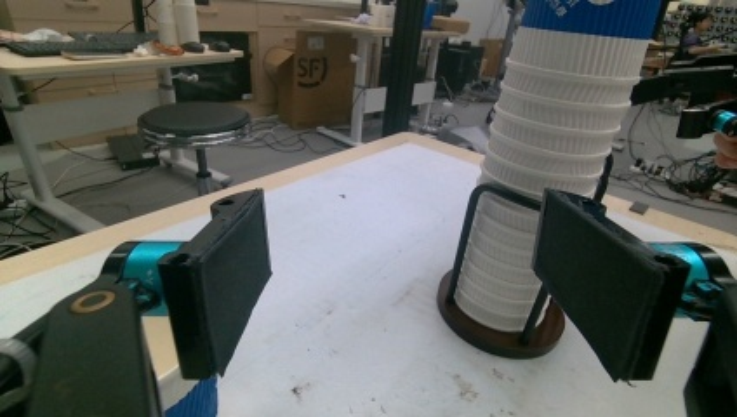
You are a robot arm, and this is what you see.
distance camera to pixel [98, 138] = 2.12 metres.
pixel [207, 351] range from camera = 0.07 metres.
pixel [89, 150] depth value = 2.07 metres.
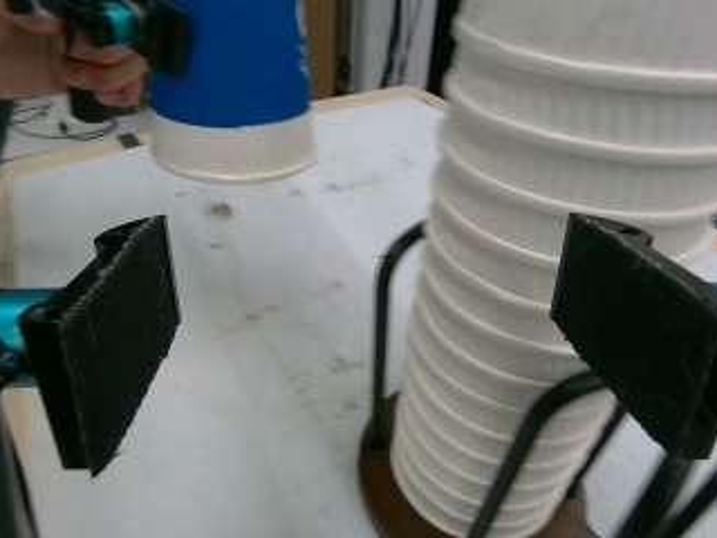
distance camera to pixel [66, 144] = 1.71 metres.
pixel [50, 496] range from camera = 0.23 metres.
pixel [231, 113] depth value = 0.19 metres.
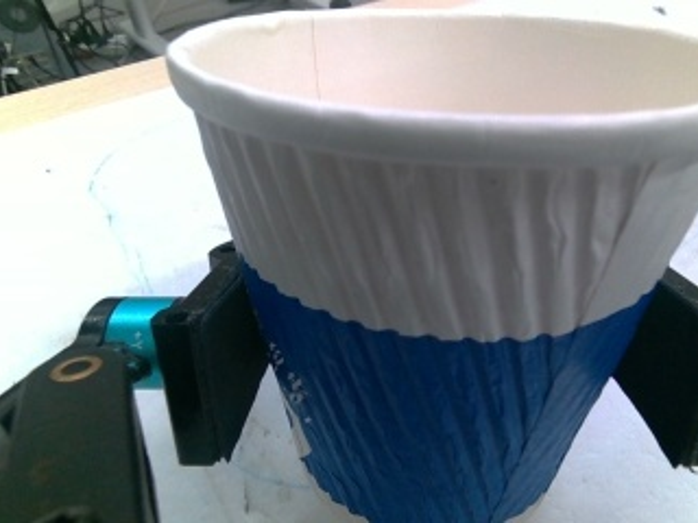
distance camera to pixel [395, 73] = 0.11 metres.
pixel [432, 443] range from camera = 0.08 metres.
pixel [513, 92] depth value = 0.11 metres.
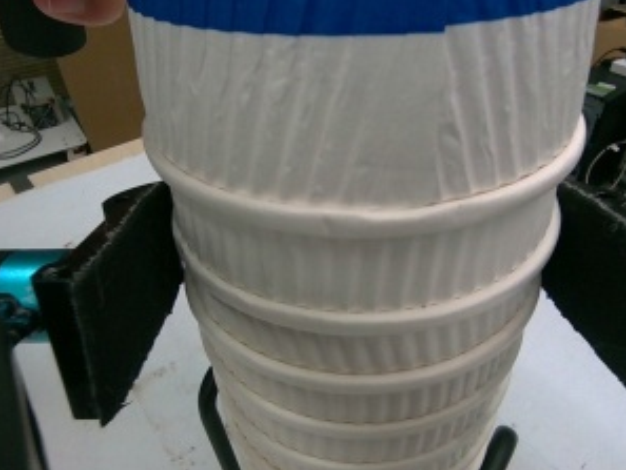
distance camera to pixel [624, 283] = 0.08 metres.
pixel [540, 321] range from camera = 0.32 metres.
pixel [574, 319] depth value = 0.09 metres.
